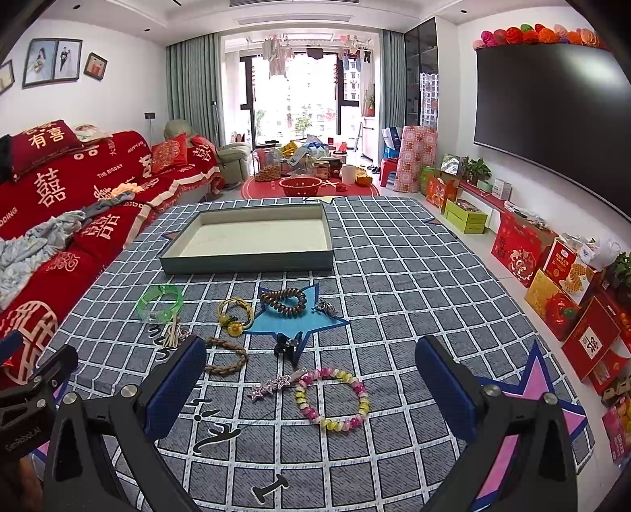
* **pixel (462, 266) camera distance:** 389 millimeters
* **shallower of pixel (305, 348) and pixel (322, 90):** Pixel (305, 348)
* **front-most of pixel (201, 415), pixel (440, 320):** Pixel (201, 415)
* **pixel (140, 258) distance to camera:** 428 millimeters
* **distance camera to pixel (443, 318):** 289 millimeters
